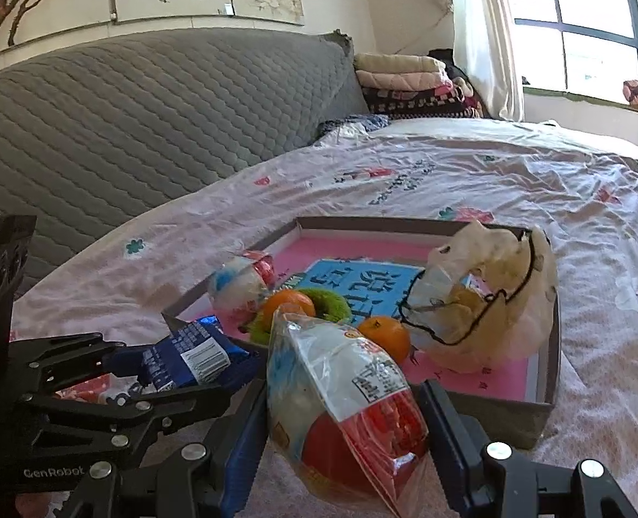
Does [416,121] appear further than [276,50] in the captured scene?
Yes

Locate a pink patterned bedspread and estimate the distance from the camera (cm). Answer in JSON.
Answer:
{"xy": [621, 259], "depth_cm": 25.3}

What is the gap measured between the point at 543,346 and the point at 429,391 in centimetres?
13.3

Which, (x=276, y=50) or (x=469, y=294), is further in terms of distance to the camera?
(x=276, y=50)

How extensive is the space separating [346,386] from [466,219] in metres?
0.39

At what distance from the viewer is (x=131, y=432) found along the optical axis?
0.11 metres

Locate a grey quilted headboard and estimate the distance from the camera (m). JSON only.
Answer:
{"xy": [107, 122], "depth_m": 0.679}

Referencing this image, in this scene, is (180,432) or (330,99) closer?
(180,432)

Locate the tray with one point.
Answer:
(548, 349)

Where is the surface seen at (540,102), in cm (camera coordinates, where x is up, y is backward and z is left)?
(133.3, -201.4, -171.4)

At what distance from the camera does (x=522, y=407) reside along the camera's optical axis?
121 mm

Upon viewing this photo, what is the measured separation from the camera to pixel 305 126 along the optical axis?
1332mm

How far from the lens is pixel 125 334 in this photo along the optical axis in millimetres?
304

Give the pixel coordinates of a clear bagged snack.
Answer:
(345,399)

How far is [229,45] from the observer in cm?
100.5

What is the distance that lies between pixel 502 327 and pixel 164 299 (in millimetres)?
349

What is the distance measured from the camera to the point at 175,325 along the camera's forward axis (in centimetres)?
26.4

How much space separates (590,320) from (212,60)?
3.925ft

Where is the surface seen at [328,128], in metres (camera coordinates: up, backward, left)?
(0.568, -1.368, -0.032)

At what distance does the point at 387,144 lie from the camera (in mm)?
897

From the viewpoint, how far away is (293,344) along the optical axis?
0.10 meters
